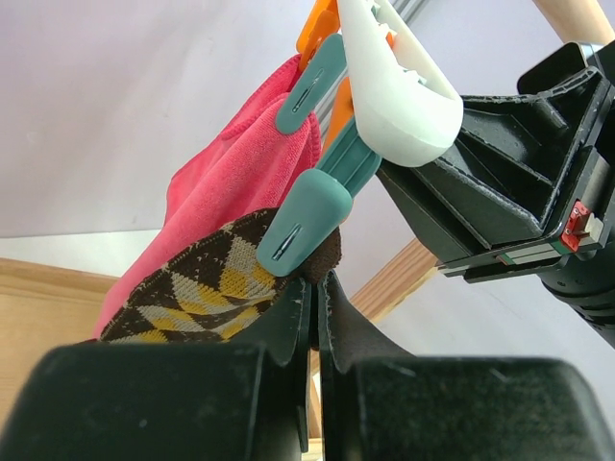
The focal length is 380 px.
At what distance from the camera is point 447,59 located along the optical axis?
1.921 ft

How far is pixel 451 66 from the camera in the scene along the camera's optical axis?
22.92 inches

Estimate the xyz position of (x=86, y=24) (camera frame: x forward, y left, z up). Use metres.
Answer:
(0.367, 0.224, 0.204)

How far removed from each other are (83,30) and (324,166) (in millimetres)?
392

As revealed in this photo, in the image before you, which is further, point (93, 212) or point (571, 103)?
point (93, 212)

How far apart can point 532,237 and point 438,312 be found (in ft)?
1.691

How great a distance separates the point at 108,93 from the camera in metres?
0.432

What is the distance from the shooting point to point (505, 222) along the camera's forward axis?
13.6 cm

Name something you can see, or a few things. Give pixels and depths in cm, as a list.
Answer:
- sock (197, 289): 14.9 cm
- teal clip (307, 212): 11.2 cm

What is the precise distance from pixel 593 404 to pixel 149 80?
1.681 ft

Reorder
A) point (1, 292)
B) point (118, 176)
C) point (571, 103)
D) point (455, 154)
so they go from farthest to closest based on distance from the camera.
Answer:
1. point (118, 176)
2. point (1, 292)
3. point (571, 103)
4. point (455, 154)

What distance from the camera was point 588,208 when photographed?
0.137m

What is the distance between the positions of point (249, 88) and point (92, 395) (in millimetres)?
569

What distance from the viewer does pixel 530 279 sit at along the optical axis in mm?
527

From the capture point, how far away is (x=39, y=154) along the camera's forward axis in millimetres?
438

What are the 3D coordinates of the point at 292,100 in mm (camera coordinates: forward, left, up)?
(203, 11, 71)

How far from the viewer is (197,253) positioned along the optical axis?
0.474 feet

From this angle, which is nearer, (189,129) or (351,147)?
(351,147)
